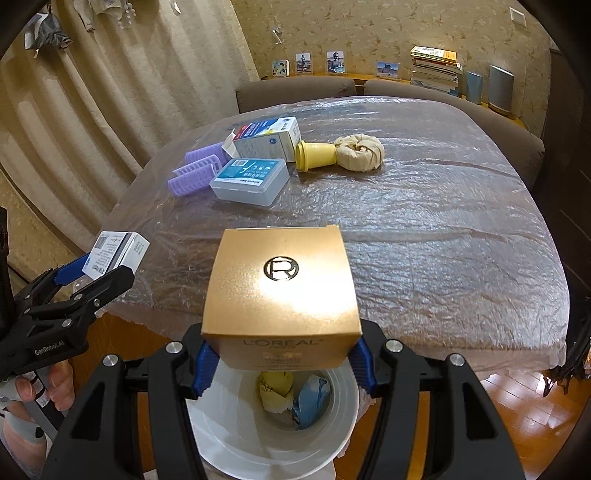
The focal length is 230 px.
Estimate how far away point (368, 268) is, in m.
0.17
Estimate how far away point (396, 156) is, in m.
0.24
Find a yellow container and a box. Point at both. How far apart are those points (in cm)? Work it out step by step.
Yellow container: at (310, 156), depth ≈ 24.5 cm
Box: at (282, 300), depth ≈ 8.7 cm
Offset across the image ≈ 13.2 cm
Depth offset = 24.5 - 8.7 = 15.8 cm
Total distance = √(offset across the image² + depth offset²) = √(13.2² + 15.8²) = 20.6 cm
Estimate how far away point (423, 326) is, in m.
0.14
